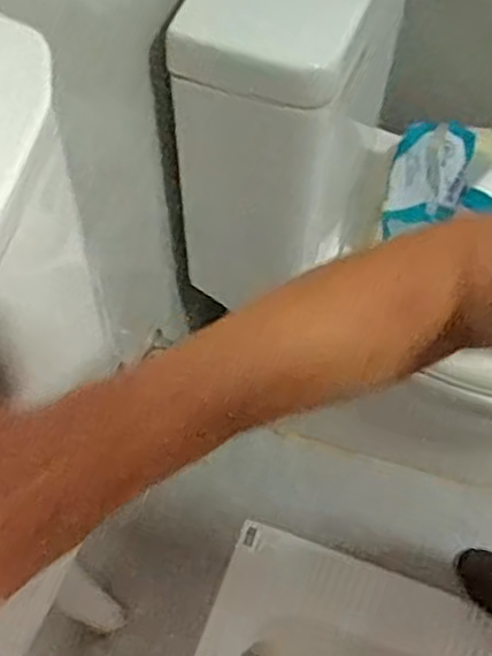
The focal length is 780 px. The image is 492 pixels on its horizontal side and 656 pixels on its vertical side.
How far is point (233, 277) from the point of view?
3.123ft

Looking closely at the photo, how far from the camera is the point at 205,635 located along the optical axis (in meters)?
1.134

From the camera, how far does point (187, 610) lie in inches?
46.24

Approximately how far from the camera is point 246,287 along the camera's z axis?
3.165 ft

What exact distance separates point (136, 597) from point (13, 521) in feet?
3.085

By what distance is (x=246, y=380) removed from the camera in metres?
0.333

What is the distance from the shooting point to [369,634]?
1144mm

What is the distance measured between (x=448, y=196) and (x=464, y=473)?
1.737 feet

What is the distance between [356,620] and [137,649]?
337mm

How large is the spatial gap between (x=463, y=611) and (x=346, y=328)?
960 millimetres

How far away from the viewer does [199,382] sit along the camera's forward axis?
0.323 meters

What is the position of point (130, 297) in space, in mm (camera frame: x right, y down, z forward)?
(-141, -34, 962)

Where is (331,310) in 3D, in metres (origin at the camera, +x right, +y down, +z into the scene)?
(0.038, -0.007, 0.343)

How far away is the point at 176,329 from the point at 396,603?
554 millimetres

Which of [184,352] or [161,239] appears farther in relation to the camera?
[161,239]

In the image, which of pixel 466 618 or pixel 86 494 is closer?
pixel 86 494

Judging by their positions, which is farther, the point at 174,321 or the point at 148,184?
the point at 174,321

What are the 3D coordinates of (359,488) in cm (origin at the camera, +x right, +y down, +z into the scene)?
(18.9, 26.9, 127.0)

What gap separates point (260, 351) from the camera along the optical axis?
33.3 cm

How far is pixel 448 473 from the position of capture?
1.239m

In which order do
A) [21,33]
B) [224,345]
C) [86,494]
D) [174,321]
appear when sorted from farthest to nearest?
[174,321] → [21,33] → [224,345] → [86,494]

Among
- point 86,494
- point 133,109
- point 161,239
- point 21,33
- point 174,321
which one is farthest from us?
point 174,321

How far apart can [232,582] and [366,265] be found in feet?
3.049
